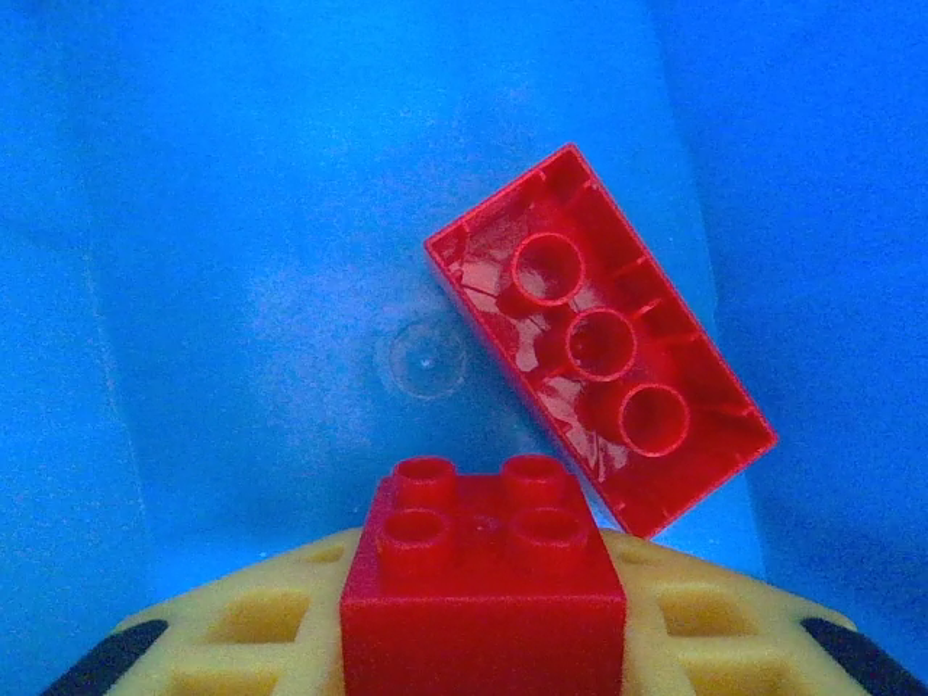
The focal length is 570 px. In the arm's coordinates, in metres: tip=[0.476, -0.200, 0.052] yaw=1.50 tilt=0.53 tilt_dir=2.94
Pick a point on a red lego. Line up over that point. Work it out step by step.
Red lego: pixel (485, 590)
Spot straight below the gripper: (479, 562)
Error right in the image ≈ -0.001 m
Error up in the image ≈ 0.006 m (measured parallel to the ground, though from here the point appears below the landing spot)
Image right, in the arm's axes = (cos(yaw), sin(yaw)) = (cos(1.50), sin(1.50)) = (0.071, 0.997)
Image up, in the arm's axes = (-sin(yaw), cos(yaw)) = (-0.997, 0.071)
Move = error right × image right + error up × image up = -0.001 × (0.071, 0.997) + 0.006 × (-0.997, 0.071) = (-0.006, -0.001) m
Target = tip + move = (0.476, -0.200) + (-0.006, -0.001) = (0.470, -0.201) m
Distance to move = √((-0.006)² + (-0.001)²) = 0.006 m
Already lined up (within 0.02 m)? 0.006 < 0.02, so yes
